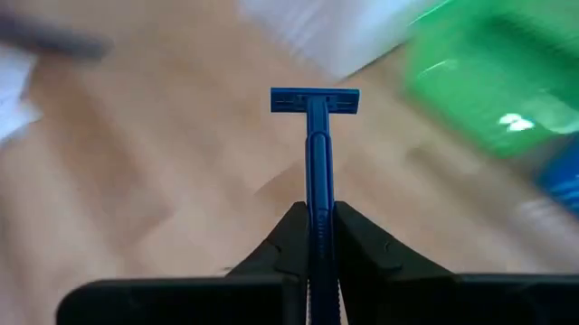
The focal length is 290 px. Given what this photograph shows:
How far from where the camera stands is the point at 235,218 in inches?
6.92

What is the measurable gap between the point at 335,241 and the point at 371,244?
0.77 inches

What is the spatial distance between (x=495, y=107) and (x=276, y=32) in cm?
16.6

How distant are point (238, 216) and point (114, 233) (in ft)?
0.23

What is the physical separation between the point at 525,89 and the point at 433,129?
3.71 inches

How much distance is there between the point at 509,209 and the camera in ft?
0.60

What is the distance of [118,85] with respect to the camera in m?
0.23

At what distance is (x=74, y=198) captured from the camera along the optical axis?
7.04 inches

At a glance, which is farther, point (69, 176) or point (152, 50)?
point (152, 50)

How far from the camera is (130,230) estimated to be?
17.0cm

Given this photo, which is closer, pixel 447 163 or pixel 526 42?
pixel 447 163

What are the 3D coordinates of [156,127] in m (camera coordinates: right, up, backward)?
(-0.099, 0.025, -0.208)

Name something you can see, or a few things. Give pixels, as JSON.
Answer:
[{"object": "blue razor", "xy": [315, 143]}]

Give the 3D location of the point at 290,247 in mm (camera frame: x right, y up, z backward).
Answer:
(-1, -20, -70)

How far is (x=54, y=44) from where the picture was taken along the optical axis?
0.813ft

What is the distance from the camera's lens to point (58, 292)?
151 millimetres

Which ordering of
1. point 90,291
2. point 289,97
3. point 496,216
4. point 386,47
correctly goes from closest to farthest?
1. point 90,291
2. point 289,97
3. point 496,216
4. point 386,47

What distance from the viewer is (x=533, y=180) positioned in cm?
19.5
